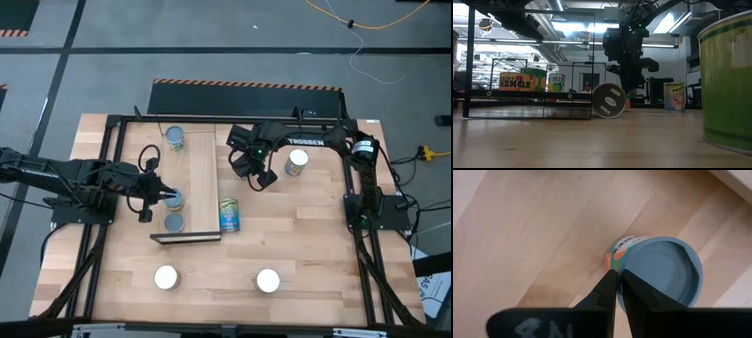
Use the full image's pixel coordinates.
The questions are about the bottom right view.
What is the depth gap between the gripper fingertips and the orange-labelled can at (663, 270), along the approach direction only?

Estimated 1.2 cm.

how much left or right till im lined up with the orange-labelled can at (663, 270)

Maybe 3.7 cm right.

